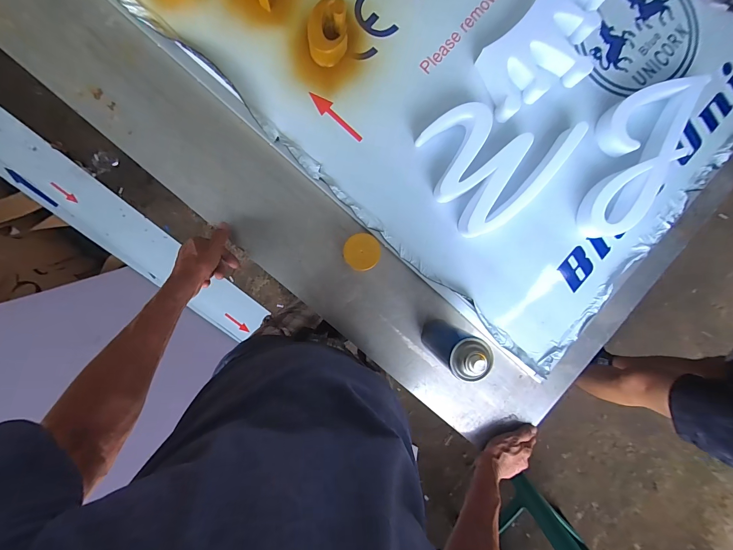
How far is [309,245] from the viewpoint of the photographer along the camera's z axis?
596mm

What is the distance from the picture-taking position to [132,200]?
1.27 metres

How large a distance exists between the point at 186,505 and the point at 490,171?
1.889 ft

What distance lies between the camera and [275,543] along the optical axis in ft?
0.59

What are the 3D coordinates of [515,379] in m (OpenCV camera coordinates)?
(0.291, 0.203, 0.636)

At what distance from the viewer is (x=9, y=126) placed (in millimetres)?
1228

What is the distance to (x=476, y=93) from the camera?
587 millimetres

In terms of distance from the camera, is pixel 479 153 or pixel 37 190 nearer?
pixel 479 153

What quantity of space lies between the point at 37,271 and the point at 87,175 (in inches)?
16.31

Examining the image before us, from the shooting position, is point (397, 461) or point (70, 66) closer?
point (397, 461)

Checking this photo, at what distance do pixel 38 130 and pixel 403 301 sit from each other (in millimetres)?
1575

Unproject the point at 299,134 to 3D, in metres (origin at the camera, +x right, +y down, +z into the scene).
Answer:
(-0.115, -0.242, 0.563)

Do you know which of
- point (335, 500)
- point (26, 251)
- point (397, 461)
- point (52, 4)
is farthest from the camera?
point (26, 251)

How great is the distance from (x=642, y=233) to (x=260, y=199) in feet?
2.35

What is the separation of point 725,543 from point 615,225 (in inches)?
92.90

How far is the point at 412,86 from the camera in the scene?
0.58 meters

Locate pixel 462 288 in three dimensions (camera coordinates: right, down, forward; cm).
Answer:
(17.3, 2.4, 58.9)

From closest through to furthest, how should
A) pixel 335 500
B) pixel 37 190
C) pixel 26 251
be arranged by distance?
1. pixel 335 500
2. pixel 26 251
3. pixel 37 190

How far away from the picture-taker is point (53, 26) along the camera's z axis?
1.801 ft

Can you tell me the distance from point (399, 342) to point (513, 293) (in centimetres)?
23.2

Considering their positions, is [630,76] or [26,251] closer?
[630,76]

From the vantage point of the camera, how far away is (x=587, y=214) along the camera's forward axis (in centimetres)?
58.1

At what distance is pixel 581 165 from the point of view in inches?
23.44
